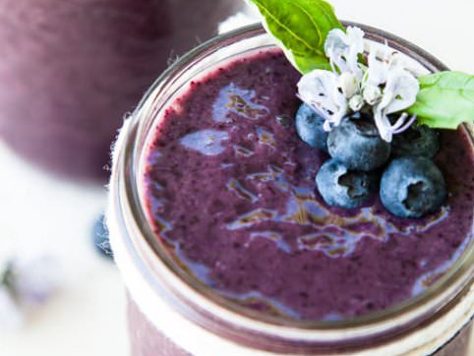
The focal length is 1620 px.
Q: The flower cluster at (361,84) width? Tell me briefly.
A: Approximately 2.0 centimeters.
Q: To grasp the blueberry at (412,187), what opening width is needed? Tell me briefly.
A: Looks like 1.3 centimeters.
